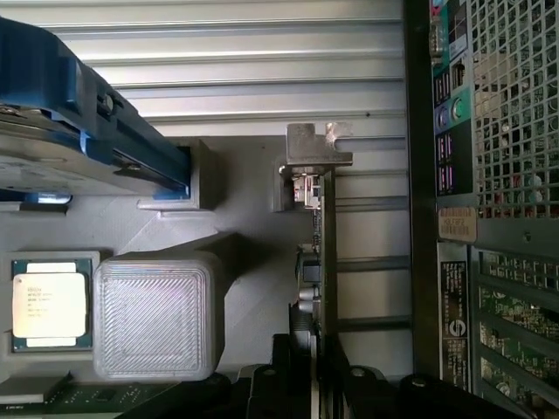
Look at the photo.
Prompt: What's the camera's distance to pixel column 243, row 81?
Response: About 22.5 centimeters.

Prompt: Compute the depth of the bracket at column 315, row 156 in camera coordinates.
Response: About 12.6 centimeters.

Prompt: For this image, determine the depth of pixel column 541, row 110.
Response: About 12.5 centimeters.

